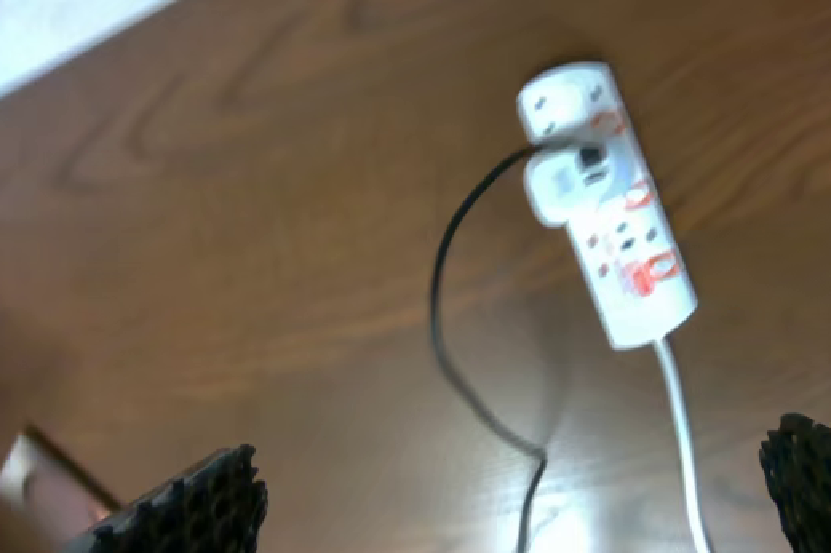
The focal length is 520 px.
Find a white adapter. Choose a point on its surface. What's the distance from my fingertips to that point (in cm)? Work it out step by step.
Where the fingertips would meet: pixel (491, 476), depth ≈ 9.5 cm
White adapter: pixel (590, 190), depth ≈ 33.8 cm
Ahead = object depth - fingertip depth = 33.8 - 9.5 = 24.3 cm
Right of the fingertips ≈ 6.4 cm
Down from the fingertips ≈ -9.6 cm
Straight-line distance = √(ahead² + right² + down²) = √(24.3² + 6.4² + (-9.6)²) = 26.9 cm
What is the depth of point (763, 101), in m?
0.37
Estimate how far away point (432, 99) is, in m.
0.41
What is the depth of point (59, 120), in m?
0.49
